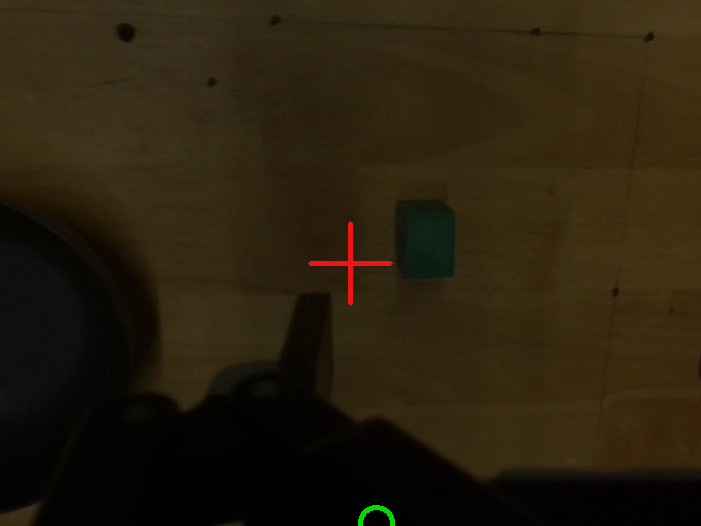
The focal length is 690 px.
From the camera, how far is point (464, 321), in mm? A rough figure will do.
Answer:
About 420 mm
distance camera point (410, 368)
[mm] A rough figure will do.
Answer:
About 424 mm
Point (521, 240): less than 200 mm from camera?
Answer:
No
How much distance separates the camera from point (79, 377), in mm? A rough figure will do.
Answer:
About 410 mm
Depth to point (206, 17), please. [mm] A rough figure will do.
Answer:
About 379 mm
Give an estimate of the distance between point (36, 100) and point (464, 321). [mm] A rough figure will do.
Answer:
About 269 mm
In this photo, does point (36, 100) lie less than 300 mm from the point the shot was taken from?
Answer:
No
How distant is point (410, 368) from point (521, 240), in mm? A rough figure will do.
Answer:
About 104 mm
